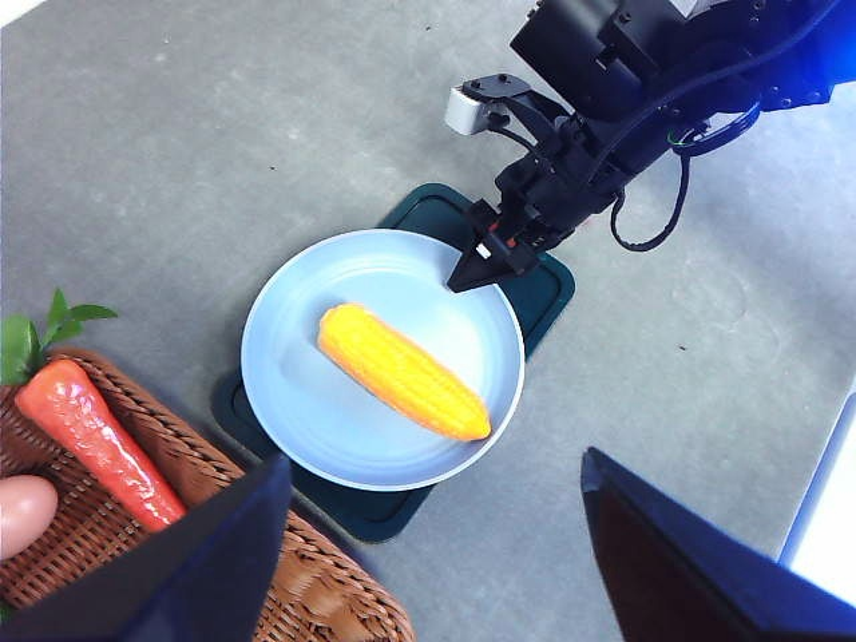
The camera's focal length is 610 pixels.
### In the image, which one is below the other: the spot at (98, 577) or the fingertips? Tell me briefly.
The spot at (98, 577) appears below the fingertips in the image.

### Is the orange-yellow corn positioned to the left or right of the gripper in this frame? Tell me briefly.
From what I can see, left.

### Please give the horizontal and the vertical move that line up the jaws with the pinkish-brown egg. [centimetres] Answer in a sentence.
Slide 24.4 cm left and 16.0 cm down.

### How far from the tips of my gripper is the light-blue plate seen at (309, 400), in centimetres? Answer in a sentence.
I estimate 33.4 cm.

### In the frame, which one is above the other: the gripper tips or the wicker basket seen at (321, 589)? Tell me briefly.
In the frame, the gripper tips are above the wicker basket seen at (321, 589).

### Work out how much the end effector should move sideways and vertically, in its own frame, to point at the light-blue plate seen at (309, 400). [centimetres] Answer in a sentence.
It's 9.5 cm left and 13.8 cm down in the gripper's frame.

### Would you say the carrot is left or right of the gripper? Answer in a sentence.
The answer is left.

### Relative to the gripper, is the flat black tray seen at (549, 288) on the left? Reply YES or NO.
NO.

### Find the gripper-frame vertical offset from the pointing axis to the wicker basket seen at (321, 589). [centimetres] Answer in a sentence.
The TCP, moving up or down in the gripper's frame to center on the wicker basket seen at (321, 589), needs to go 20.0 cm down.

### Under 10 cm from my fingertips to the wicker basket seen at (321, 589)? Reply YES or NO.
NO.

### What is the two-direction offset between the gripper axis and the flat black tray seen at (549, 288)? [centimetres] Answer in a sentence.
The in-plane displacement from the gripper axis to the flat black tray seen at (549, 288) amounts to 9.0 cm right and 7.8 cm down.

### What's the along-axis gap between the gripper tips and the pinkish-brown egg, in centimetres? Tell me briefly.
Estimated 18.8 cm.

